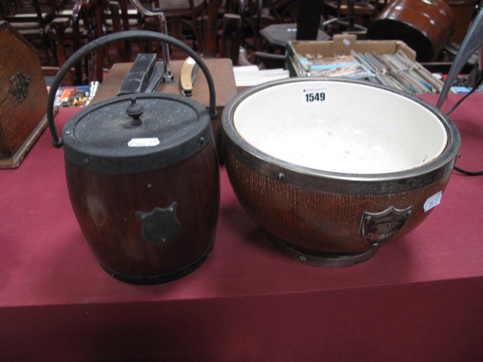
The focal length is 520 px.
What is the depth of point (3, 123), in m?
0.68
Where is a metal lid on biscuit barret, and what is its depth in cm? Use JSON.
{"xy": [136, 132], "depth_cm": 47.8}
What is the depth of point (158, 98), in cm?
54.8
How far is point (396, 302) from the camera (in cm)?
54.9
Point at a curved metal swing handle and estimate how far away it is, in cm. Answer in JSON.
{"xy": [110, 40], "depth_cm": 46.1}
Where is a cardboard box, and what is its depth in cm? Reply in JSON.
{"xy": [362, 63], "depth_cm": 109.3}
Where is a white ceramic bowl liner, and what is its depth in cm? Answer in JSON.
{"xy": [340, 127], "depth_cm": 65.8}
